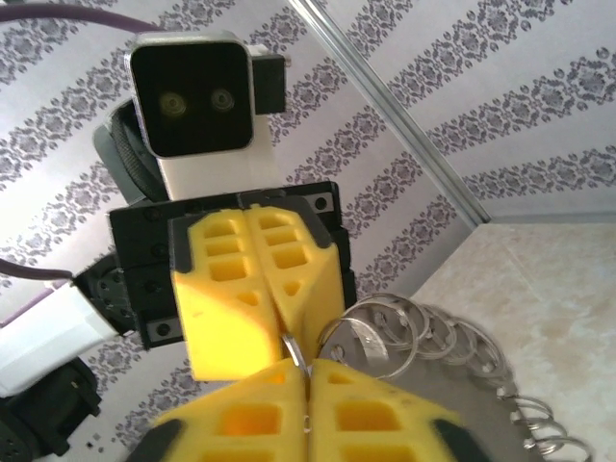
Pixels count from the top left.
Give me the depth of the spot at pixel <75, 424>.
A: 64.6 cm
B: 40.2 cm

B

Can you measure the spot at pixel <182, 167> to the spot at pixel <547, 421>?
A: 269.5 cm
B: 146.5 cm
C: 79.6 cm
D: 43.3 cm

D

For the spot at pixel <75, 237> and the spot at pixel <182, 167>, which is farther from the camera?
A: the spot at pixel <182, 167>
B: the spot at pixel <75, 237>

B

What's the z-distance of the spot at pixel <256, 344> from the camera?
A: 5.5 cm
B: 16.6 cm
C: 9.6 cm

C

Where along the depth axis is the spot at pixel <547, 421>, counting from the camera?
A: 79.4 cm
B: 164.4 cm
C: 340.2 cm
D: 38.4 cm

D

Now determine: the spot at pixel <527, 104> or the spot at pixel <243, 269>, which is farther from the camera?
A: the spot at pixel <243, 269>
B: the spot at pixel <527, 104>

B

